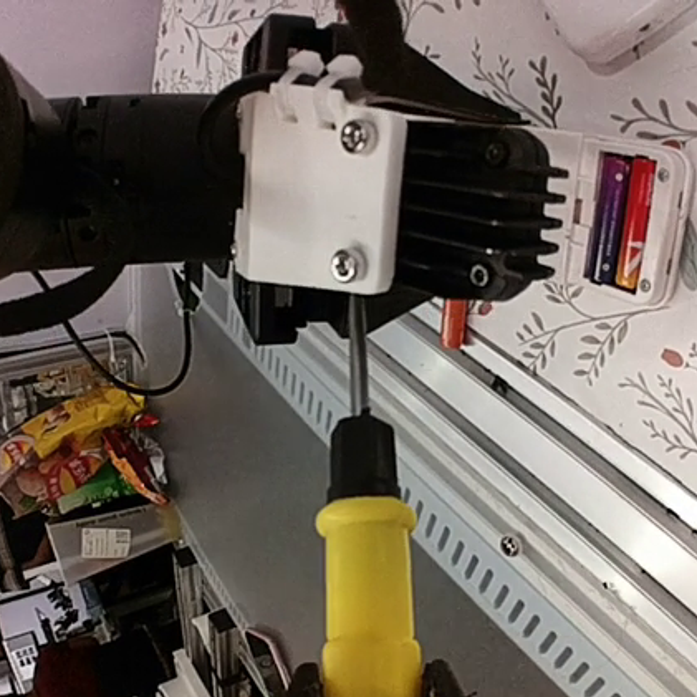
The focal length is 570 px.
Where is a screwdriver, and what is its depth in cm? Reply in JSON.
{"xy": [371, 654], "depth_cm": 8.4}
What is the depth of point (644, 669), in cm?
20.0
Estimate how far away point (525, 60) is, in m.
0.190
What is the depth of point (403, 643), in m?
0.087
